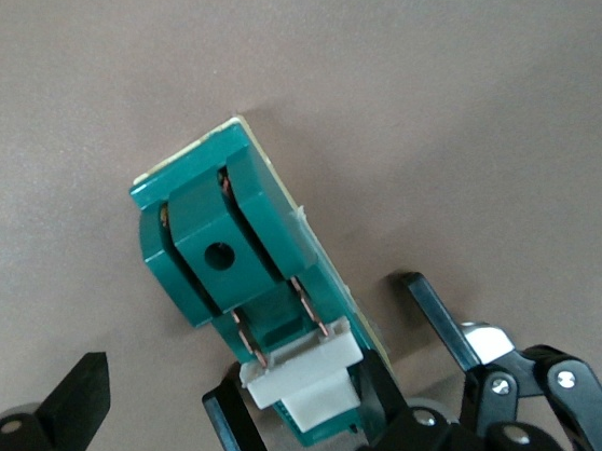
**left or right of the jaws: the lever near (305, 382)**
Right.

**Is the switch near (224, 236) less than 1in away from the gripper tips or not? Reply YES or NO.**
NO.

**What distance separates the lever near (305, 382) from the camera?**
Approximately 5.1in.

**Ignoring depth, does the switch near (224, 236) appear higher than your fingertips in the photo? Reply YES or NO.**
YES.

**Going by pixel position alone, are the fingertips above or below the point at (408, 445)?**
Above.

